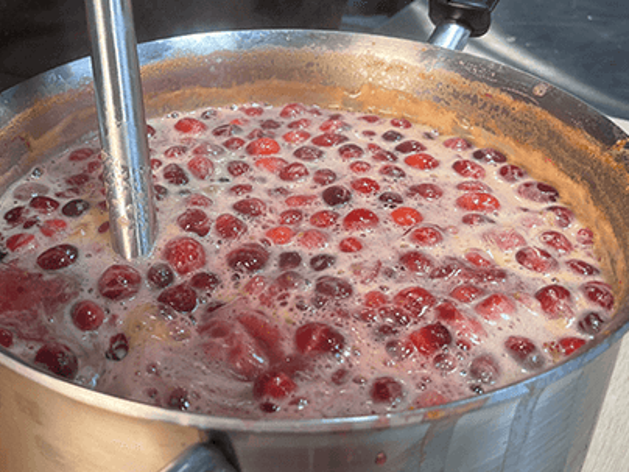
The depth at the spot at pixel (144,19) is fifty-seven centimetres.
The depth at the spot at pixel (228,341) is thirty-seven centimetres.
The depth at the floating cranberry located at (537,192) is forty-six centimetres.
The depth at the cranberry located at (318,338) is thirty-seven centimetres.
